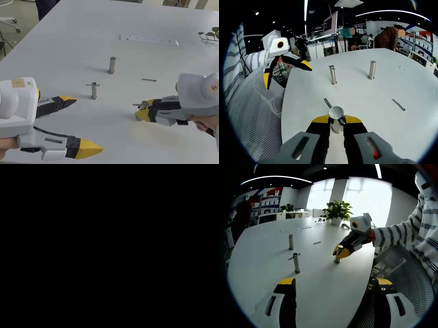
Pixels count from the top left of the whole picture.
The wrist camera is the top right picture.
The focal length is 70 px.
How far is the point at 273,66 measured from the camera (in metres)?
0.167

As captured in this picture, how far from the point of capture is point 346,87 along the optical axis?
0.725 feet

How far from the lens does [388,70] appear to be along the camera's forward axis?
0.267 metres

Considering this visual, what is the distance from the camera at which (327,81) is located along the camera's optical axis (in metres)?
0.260

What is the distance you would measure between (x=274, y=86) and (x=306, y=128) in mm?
225

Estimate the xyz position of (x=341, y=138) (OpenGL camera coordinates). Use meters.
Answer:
(0.016, -0.101, -0.106)

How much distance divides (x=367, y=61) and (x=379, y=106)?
29.8 cm

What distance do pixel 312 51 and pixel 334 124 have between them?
205.0cm

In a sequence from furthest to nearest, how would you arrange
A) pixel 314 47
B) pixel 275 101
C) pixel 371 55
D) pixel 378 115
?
pixel 314 47 > pixel 371 55 > pixel 275 101 > pixel 378 115

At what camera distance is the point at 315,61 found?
1.575 ft

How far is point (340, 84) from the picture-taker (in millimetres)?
239

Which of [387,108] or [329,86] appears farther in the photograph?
[329,86]

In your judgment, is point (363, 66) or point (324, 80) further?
point (363, 66)

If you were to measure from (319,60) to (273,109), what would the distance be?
41.9 centimetres

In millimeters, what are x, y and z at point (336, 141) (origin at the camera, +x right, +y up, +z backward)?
(6, -106, -101)

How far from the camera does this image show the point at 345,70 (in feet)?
1.015

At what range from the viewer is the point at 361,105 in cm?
15.9
